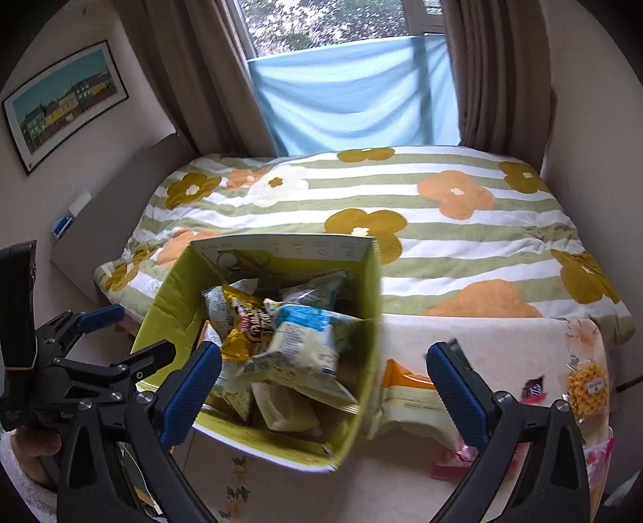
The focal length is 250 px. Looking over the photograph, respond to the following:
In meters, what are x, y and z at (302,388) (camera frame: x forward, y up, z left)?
(0.213, -0.107, 0.018)

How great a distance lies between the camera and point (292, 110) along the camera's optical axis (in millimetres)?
1231

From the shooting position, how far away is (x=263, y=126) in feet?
4.155

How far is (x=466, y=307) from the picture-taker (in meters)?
0.475

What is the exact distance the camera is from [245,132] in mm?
1296

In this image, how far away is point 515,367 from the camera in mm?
251

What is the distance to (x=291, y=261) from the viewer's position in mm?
355

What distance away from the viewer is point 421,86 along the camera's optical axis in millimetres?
967

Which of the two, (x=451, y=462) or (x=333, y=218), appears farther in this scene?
(x=333, y=218)

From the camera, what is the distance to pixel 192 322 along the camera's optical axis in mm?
375

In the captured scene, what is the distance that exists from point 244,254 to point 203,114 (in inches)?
55.09

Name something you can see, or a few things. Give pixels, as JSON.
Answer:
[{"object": "box", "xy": [362, 382]}]

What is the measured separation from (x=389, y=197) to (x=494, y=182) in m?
0.467

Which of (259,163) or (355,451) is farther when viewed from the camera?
(259,163)

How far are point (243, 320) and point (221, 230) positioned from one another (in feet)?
2.447

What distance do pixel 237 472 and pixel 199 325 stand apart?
25.3 cm

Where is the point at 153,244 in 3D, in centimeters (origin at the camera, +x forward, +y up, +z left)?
(88.7, 13.1, 73.7)

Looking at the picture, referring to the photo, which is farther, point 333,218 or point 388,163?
point 388,163
